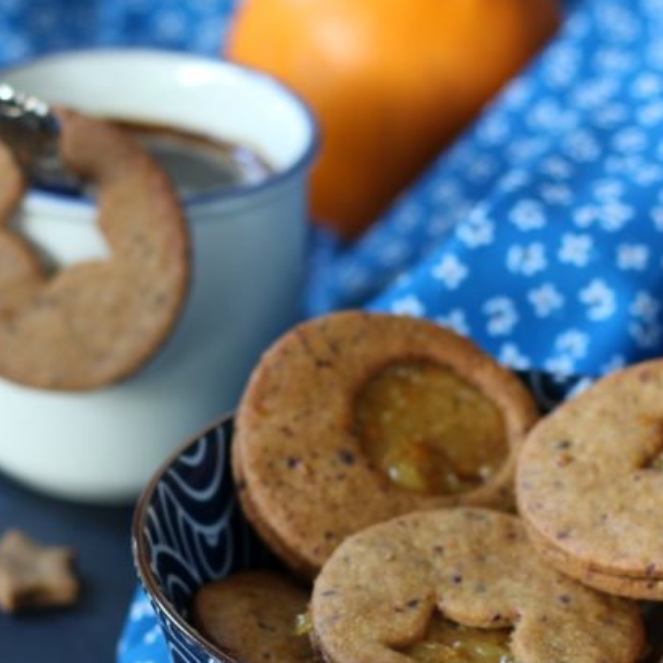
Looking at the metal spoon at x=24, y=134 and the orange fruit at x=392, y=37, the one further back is the orange fruit.
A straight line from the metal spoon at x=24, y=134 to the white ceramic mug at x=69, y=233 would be 2.2 centimetres long.
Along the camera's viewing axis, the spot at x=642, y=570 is 47.9 centimetres out.
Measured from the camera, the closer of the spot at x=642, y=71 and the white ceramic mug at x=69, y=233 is the white ceramic mug at x=69, y=233.
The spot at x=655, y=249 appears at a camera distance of 59.3 centimetres.
